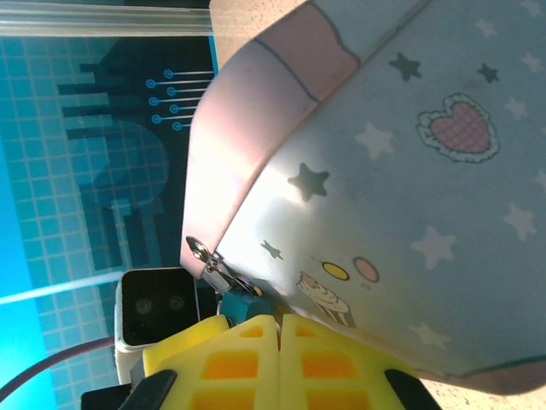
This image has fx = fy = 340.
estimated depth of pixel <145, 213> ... 69.3 centimetres
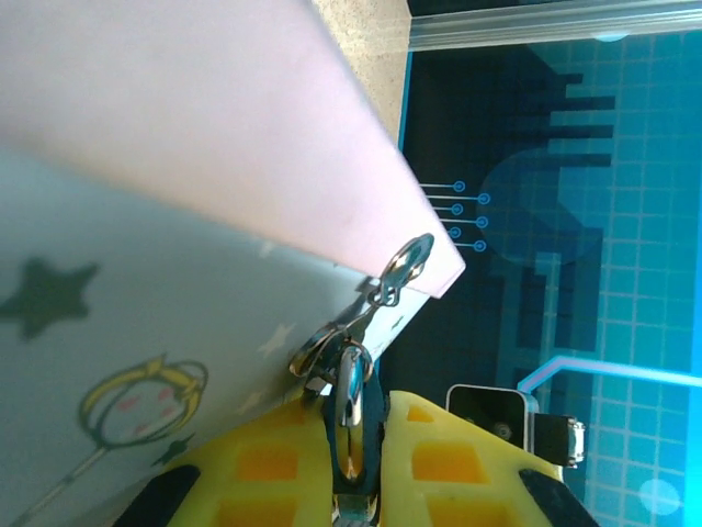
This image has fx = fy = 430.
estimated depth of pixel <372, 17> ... 48.6 centimetres
